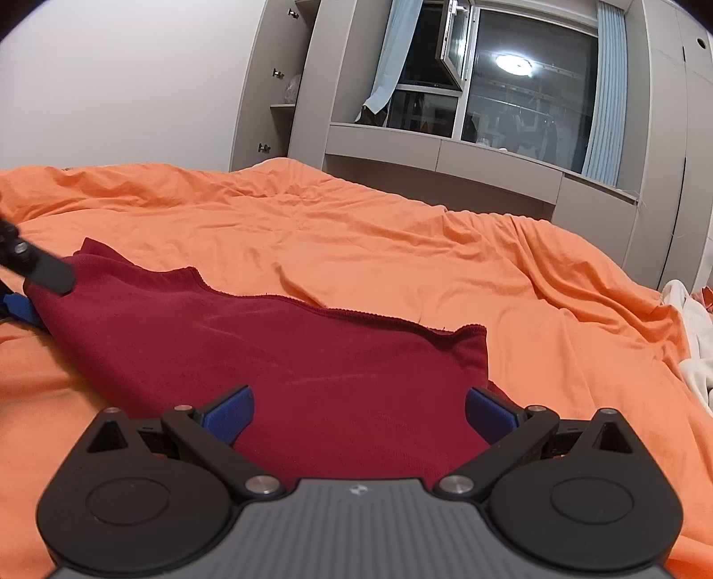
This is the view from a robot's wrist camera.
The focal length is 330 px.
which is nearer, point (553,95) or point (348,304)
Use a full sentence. Of point (348,304) and point (553,95), the one nearer the lens is point (348,304).
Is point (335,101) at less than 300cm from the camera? Yes.
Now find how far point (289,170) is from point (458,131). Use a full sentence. Point (458,131) and point (289,170) are 152cm apart.
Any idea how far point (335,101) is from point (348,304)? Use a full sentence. Point (348,304) lies at a distance from point (335,101) of about 183cm.
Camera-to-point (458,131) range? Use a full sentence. The camera sees point (458,131) at a depth of 211cm.
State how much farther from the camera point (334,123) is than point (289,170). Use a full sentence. In this image, point (334,123) is behind point (289,170) by roughly 53cm.
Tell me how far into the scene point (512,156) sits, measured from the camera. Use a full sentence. Along the camera's viewing axis, point (512,156) is 146cm out.
